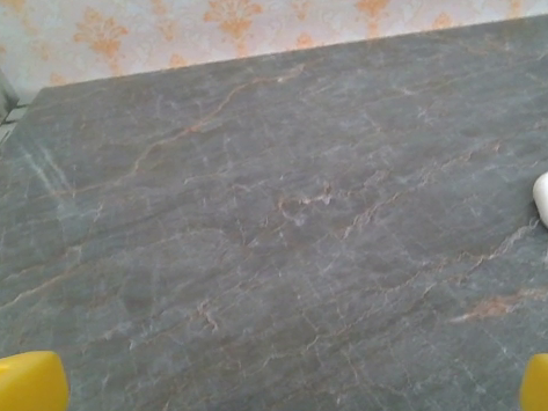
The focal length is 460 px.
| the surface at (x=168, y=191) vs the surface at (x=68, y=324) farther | the surface at (x=168, y=191) |
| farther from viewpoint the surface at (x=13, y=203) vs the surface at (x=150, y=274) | the surface at (x=13, y=203) |
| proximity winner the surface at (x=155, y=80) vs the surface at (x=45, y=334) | the surface at (x=45, y=334) |
